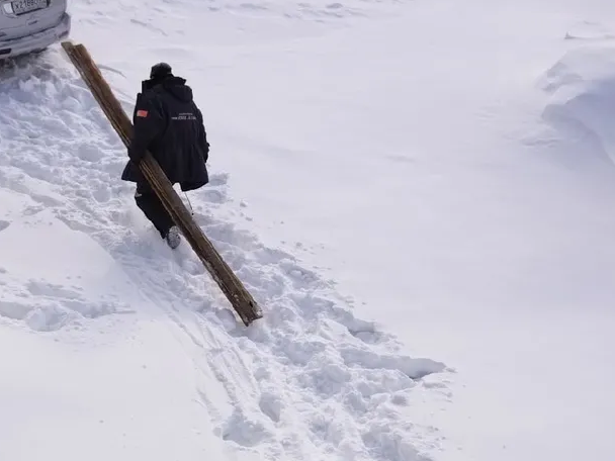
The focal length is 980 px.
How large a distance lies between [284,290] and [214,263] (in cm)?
60

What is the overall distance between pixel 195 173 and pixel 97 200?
112 cm

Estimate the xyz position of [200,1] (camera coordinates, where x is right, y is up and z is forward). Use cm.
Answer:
(-148, 317, 1359)

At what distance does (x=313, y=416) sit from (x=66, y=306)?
2067 millimetres

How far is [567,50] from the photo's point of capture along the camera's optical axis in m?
12.8

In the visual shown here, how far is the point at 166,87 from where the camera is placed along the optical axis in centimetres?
795

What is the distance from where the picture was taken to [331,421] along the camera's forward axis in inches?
252

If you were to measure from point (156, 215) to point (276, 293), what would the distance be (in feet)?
4.11

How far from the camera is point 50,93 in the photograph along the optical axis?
10106mm

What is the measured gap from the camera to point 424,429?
6.42 meters

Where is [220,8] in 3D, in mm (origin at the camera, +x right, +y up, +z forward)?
(-1206, 3046, 13488)

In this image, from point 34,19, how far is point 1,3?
1.49ft

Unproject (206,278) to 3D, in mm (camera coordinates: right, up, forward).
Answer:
(-817, -390, 7926)

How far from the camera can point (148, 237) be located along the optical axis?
8.32 metres

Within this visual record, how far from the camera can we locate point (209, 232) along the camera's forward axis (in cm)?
847

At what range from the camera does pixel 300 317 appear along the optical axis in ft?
24.8

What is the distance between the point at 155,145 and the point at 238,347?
1.91 metres

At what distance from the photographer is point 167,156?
802 centimetres
